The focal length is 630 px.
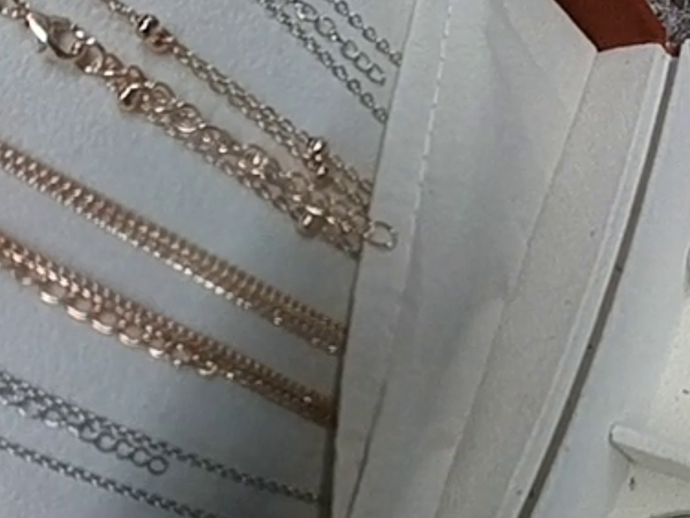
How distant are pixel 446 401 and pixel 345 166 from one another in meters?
0.047

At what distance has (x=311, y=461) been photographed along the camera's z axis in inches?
4.05

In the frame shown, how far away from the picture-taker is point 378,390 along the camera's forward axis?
10.7cm

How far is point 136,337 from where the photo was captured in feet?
0.284

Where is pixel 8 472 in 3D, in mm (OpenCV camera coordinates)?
(-47, 30, 76)

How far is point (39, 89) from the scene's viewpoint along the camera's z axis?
0.251 ft

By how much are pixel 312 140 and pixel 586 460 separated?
8.5 centimetres

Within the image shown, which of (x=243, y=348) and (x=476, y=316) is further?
(x=476, y=316)

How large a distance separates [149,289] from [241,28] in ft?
0.139

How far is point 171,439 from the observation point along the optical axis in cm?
9.0

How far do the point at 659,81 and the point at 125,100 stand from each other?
112 mm

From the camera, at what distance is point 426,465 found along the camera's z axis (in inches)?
4.41

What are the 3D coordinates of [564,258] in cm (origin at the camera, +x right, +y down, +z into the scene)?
(4.4, 0.0, 12.1)

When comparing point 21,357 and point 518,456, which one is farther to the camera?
point 518,456

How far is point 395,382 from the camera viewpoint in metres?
0.109

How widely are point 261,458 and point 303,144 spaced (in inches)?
2.00

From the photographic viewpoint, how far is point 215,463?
0.307 ft

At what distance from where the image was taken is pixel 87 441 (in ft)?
0.271

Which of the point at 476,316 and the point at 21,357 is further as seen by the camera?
the point at 476,316

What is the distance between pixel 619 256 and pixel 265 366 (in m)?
0.073

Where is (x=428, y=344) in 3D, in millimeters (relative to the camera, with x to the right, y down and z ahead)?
(15, 15, 113)
